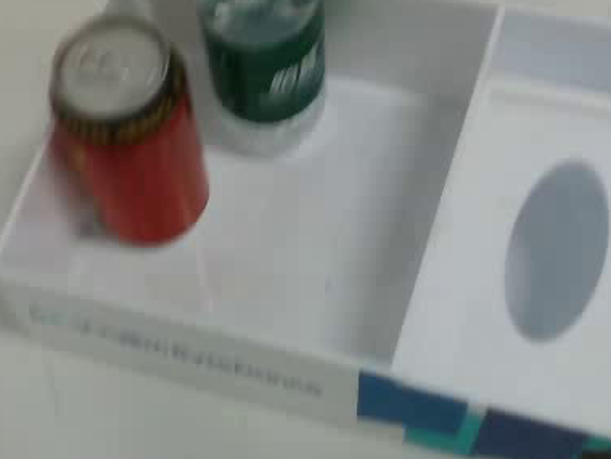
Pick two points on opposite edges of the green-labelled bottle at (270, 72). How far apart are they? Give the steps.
Physical size ≈ 5.4 cm
Endpoints: (211, 72), (323, 72)
Size in the image = 323 − 211 = 112 px
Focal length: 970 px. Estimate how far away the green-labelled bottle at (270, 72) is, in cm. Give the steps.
Depth = focal length × physical size ÷ size in the image = 970 × 5.4 ÷ 112 = 46.8 cm
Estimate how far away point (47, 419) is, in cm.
50.1
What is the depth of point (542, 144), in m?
0.460
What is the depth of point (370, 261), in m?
0.492
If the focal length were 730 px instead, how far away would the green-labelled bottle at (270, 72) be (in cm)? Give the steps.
Depth = focal length × physical size ÷ size in the image = 730 × 5.4 ÷ 112 = 35.2 cm
